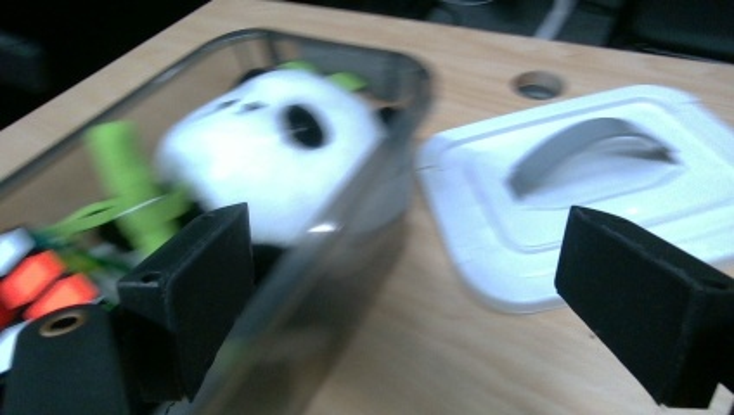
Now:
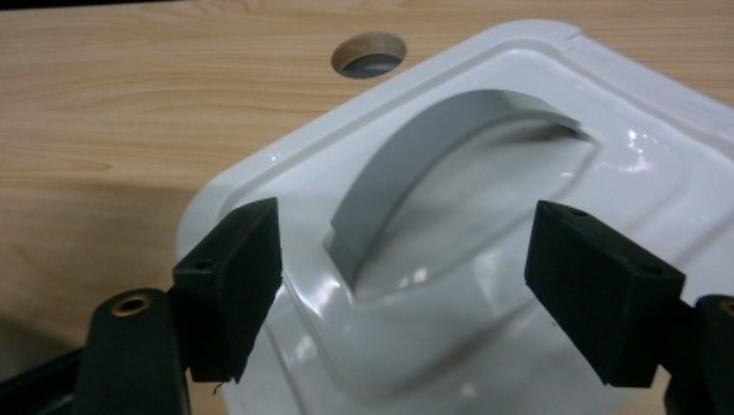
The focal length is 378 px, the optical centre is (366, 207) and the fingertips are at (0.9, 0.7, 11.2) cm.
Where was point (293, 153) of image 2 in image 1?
[485, 131]
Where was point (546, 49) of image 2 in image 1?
[664, 107]
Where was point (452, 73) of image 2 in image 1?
[595, 108]
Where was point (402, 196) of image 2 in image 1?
[548, 168]
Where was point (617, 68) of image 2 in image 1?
[710, 128]
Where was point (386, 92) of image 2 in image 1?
[549, 110]
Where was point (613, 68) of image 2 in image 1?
[708, 127]
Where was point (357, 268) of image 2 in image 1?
[518, 194]
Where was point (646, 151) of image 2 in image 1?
[712, 178]
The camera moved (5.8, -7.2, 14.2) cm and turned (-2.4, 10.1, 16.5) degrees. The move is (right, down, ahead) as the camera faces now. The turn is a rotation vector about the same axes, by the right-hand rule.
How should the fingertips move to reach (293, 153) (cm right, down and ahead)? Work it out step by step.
Same point in image 1: (485, 131)
Lens distortion: small
Without the rotation = (485, 131) rotated by (2.4, -10.1, -16.5) degrees = (389, 97)
Disparity in x = 389 - 293 = 96 px
Pixels from centre = 389 - 366 = 23 px
Depth = (focal length * move right - pixels from centre * move ahead) / disparity = (378 * 5.8 - 23 * 14.2) / 96 = (2192.4 - 326.6) / 96 = 1865.8 / 96 = 19.4 cm
Right of the camera = (x - centre x) * depth / focal length = (293 - 366) * 19.4 / 378 = -3.7 cm
Down from the camera = (y - centre y) * depth / focal length = (153 - 207) * 19.4 / 378 = -2.8 cm
Offset = (right, down, depth) - fingertips = (-3.7, -2.8, 19.4) - (0.9, 0.7, 11.2) = (-4.6, -3.5, 8.2) cm
If I closed now, would that point be between the fingertips? no
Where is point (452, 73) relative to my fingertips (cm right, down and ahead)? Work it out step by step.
Same point in image 1: (595, 108)
Lens distortion: small
Without the rotation = (595, 108) rotated by (2.4, -10.1, -16.5) degrees = (479, 51)
Disparity in x = 479 - 452 = 27 px
Pixels from centre = 479 - 366 = 113 px
Depth = (focal length * move right - pixels from centre * move ahead) / disparity = (378 * 5.8 - 113 * 14.2) / 27 = (2192.4 - 1604.6) / 27 = 587.8 / 27 = 21.8 cm
Right of the camera = (x - centre x) * depth / focal length = (452 - 366) * 21.8 / 378 = 5.0 cm
Down from the camera = (y - centre y) * depth / focal length = (73 - 207) * 21.8 / 378 = -7.7 cm
Offset = (right, down, depth) - fingertips = (5.0, -7.7, 21.8) - (0.9, 0.7, 11.2) = (4.1, -8.4, 10.6) cm
If I closed now, would that point be between the fingertips? no
